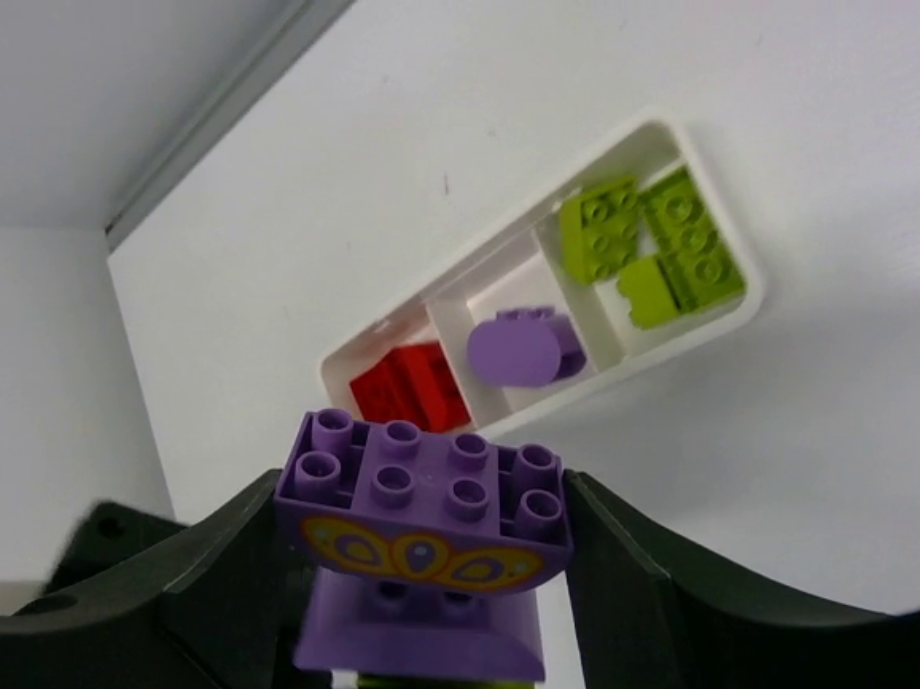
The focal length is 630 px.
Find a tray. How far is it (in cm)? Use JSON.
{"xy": [619, 369], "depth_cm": 28.4}
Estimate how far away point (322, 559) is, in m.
0.130
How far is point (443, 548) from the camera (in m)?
0.123
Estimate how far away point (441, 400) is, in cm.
39.7
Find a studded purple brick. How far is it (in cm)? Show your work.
Location: (425, 497)
Edges: (281, 480), (569, 532)
Apparent span = sqrt((569 - 281)^2 + (532 - 480)^2) = 293 px
Actual span ≈ 6.0 cm
Depth = focal length * actual span / apparent span = 630 * 6.0 / 293 = 12.9 cm
